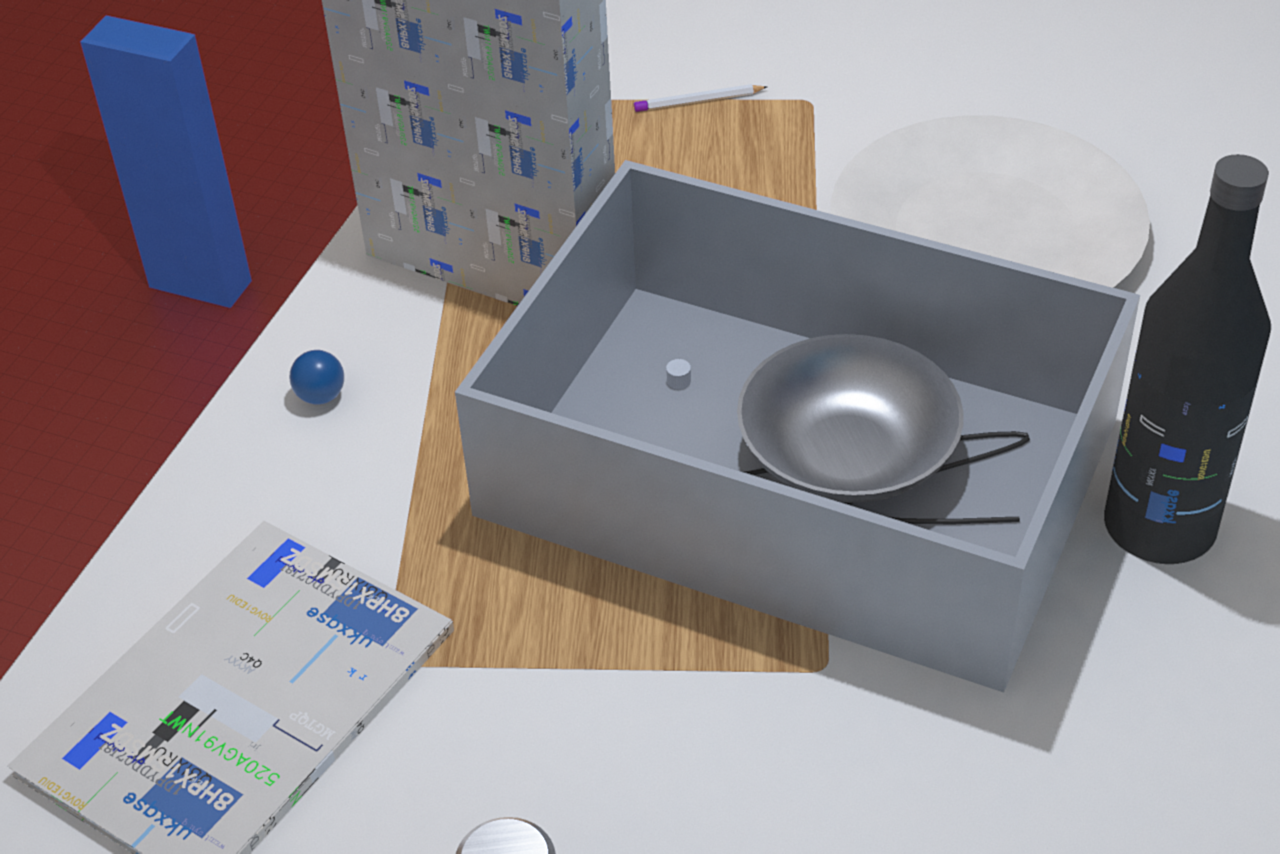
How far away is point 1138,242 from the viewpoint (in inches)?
59.74

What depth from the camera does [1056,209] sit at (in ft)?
5.163

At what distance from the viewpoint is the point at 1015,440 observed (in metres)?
1.401

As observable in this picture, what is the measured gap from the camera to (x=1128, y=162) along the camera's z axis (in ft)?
5.308

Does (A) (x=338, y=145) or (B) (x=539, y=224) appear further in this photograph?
(A) (x=338, y=145)

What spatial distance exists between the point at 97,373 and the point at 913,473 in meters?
1.725

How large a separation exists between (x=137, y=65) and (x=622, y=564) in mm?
1526

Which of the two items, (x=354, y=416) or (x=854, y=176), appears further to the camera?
(x=854, y=176)

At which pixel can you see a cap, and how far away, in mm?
[678, 374], 1439 mm

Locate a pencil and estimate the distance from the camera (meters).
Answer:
(697, 97), 1.687 meters

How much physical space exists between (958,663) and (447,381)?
1.451 ft

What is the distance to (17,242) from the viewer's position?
3004 millimetres

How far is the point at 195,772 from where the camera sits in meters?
1.219

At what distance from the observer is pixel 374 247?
1.556 meters

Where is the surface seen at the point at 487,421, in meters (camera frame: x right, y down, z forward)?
(-0.099, -0.004, 1.293)

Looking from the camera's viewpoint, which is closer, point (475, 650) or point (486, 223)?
point (475, 650)

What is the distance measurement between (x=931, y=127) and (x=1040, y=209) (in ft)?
0.390

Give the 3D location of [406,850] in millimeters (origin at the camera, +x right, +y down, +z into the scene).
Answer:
(-139, 253, 1188)

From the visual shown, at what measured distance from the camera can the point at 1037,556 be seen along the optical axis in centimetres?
121.1
